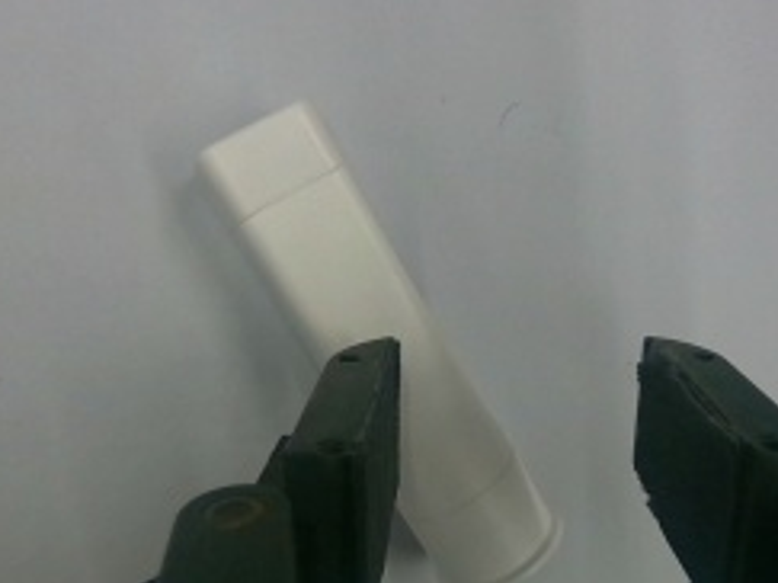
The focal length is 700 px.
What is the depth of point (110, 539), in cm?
12.2
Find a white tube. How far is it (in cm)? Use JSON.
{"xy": [363, 334], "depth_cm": 10.1}
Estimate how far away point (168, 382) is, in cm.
12.3
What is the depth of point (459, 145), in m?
0.14
